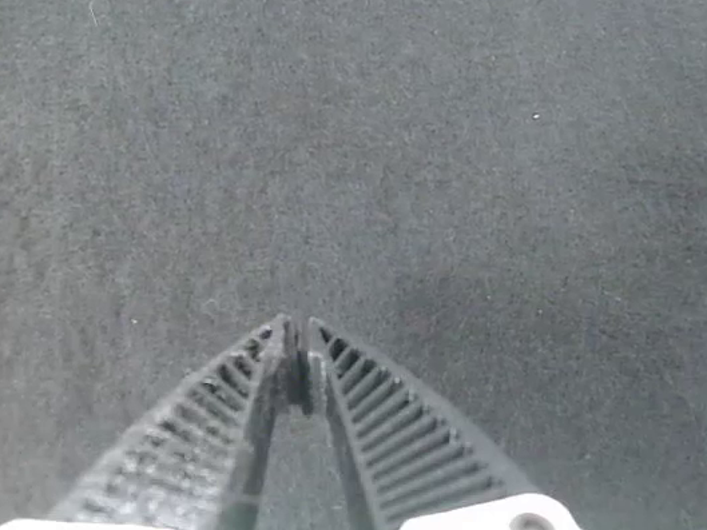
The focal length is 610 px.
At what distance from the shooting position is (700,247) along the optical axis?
0.175 metres

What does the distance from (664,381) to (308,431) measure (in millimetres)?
97

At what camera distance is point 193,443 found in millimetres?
95

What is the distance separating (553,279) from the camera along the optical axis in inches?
6.82

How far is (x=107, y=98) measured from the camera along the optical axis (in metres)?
0.188

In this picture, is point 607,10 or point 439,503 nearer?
point 439,503

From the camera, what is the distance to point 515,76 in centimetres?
18.9

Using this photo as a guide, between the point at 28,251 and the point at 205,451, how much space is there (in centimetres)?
11.5

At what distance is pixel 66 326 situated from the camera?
0.171 m

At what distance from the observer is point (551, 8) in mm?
195

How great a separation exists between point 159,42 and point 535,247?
0.437 ft

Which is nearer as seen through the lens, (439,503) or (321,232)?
(439,503)

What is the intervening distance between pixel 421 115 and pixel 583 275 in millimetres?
67

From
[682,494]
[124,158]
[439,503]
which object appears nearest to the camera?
[439,503]

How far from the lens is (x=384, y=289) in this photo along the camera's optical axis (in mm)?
173

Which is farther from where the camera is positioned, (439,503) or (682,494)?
(682,494)

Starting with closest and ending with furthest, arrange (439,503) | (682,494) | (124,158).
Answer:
(439,503) < (682,494) < (124,158)

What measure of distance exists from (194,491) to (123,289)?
10.1 centimetres

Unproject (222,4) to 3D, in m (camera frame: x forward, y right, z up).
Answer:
(0.196, -0.042, 0.085)

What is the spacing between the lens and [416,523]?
0.077m

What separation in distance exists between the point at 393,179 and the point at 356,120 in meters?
0.022

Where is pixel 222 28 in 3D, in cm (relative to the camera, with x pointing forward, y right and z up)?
(19.4, -4.2, 7.6)

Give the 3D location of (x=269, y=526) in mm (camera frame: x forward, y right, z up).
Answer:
(158, -22, -68)
